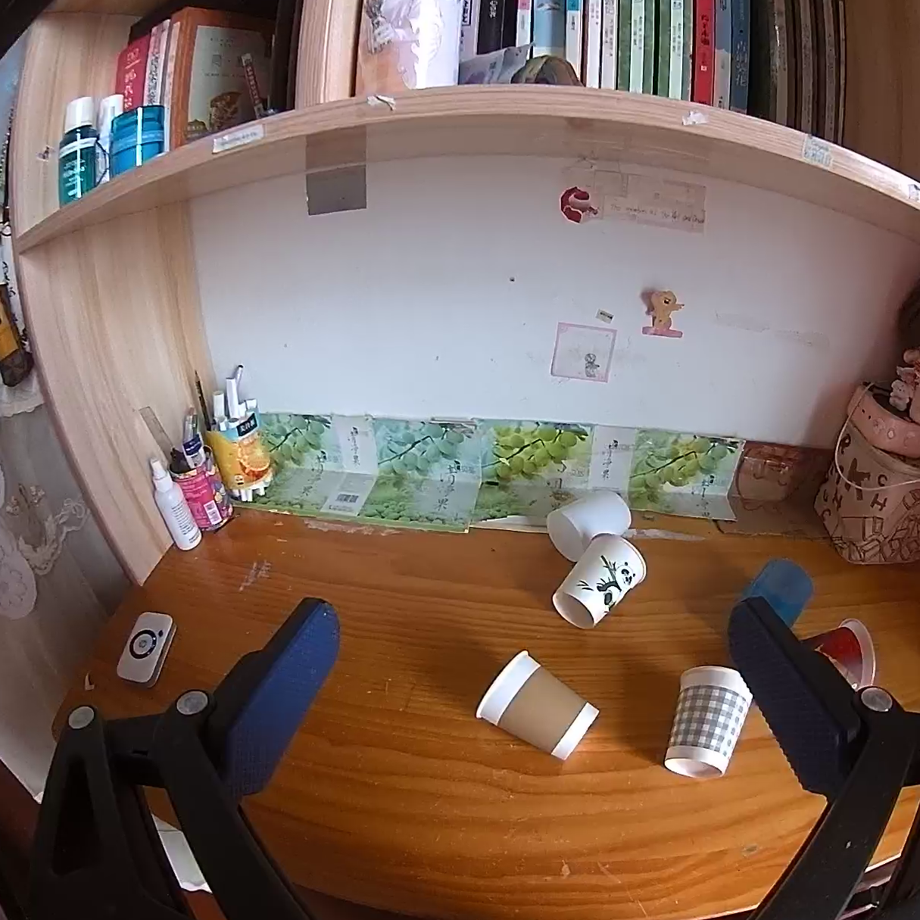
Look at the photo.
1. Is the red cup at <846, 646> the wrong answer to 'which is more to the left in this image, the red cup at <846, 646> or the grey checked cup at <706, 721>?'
Yes
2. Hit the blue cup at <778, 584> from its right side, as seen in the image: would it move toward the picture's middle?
Yes
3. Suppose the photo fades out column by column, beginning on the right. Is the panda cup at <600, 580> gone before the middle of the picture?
Yes
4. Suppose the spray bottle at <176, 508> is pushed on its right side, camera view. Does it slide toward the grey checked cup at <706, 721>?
No
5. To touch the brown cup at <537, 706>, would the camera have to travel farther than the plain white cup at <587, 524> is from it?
No
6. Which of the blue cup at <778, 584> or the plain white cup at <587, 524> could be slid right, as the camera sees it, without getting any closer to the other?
The blue cup
